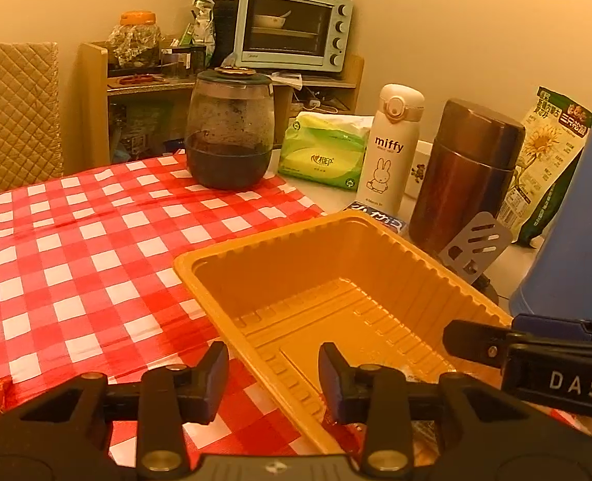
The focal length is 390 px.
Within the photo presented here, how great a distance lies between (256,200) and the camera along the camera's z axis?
1.702 feet

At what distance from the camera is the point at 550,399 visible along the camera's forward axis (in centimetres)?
10.5

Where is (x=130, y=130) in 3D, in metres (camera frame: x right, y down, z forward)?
(-0.568, -0.387, 1.213)

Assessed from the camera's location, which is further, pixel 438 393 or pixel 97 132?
pixel 97 132

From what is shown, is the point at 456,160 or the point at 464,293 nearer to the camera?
the point at 464,293

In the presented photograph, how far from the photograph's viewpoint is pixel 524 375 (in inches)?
4.66

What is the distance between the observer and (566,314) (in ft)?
1.087

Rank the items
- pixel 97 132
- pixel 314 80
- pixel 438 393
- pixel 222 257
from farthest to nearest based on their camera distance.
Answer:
1. pixel 314 80
2. pixel 97 132
3. pixel 222 257
4. pixel 438 393

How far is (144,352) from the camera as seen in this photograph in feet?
0.923

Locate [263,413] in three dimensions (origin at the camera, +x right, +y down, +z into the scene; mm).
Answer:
(-23, 124, 258)

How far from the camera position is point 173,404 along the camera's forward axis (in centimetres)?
7.8

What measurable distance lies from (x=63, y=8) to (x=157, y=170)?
2.904 ft

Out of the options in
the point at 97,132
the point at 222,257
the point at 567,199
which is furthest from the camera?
the point at 97,132

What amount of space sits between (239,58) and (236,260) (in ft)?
3.170

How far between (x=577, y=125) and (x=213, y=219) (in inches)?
21.87

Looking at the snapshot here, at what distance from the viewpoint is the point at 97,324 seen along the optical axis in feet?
0.967

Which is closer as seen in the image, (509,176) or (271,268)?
(271,268)

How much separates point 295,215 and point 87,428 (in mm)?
443

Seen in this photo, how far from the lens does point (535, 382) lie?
11.3 cm

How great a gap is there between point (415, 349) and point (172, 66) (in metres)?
1.000

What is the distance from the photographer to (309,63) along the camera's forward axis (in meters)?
1.239

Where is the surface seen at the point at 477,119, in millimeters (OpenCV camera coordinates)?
(212, -142, 398)

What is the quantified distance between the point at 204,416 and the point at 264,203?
1.434ft
